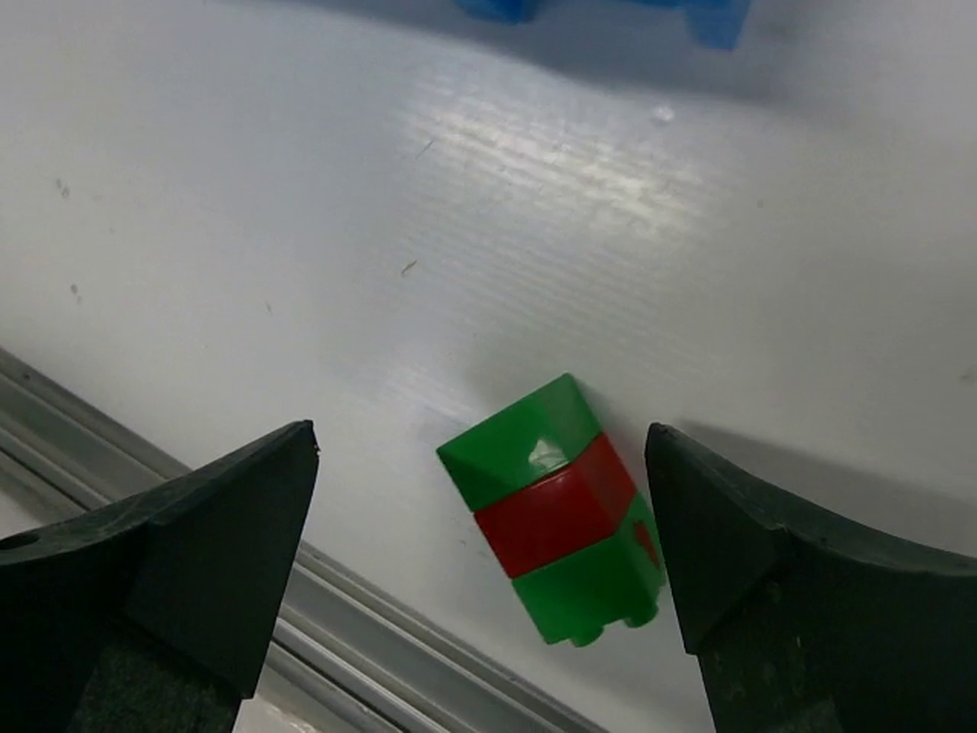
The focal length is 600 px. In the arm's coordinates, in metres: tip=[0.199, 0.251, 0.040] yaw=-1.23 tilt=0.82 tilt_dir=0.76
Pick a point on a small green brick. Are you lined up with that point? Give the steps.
Small green brick: pixel (527, 442)
Where the gripper would land if it went straight down: (478, 439)
Error right in the image ≈ 0.013 m
Error up in the image ≈ 0.001 m
Image right, in the arm's axes = (cos(yaw), sin(yaw)) = (cos(-1.23), sin(-1.23)) = (0.334, -0.942)
Image up, in the arm's axes = (-sin(yaw), cos(yaw)) = (0.942, 0.334)
Move = error right * image right + error up * image up = 0.013 * (0.334, -0.942) + 0.001 * (0.942, 0.334) = (0.005, -0.012) m
Target = tip + move = (0.199, 0.251) + (0.005, -0.012) = (0.204, 0.239) m
Length of the move = sqrt(0.005^2 + (-0.012)^2) = 0.013 m
Lined up (within 0.02 m)? 0.013 < 0.02, so yes
